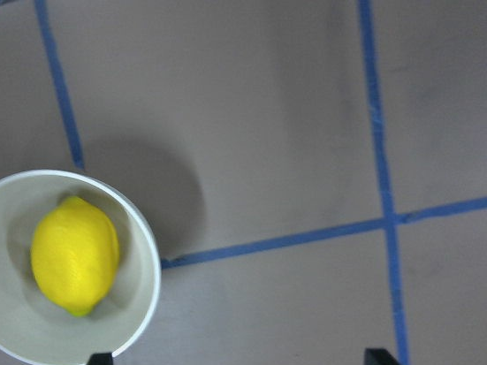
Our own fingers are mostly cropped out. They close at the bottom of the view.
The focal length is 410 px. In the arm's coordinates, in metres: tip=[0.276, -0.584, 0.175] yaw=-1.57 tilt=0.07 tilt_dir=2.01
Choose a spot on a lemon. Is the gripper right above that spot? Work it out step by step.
Lemon: at (75, 249)
Going straight down, the gripper lands at: (234, 247)
Offset right in the image ≈ -0.119 m
Offset up in the image ≈ 0.011 m
Image right, in the arm's axes = (cos(yaw), sin(yaw)) = (cos(-1.57), sin(-1.57)) = (0.001, -1.000)
Image up, in the arm's axes = (-sin(yaw), cos(yaw)) = (1.000, 0.001)
Move = offset right · image right + offset up · image up = -0.119 · (0.001, -1.000) + 0.011 · (1.000, 0.001) = (0.011, 0.119) m
New position = tip + move = (0.276, -0.584) + (0.011, 0.119) = (0.287, -0.465) m
Length of the move = √(0.011² + 0.119²) = 0.120 m
Lined up (within 0.02 m)? 0.120 ≥ 0.02, so no
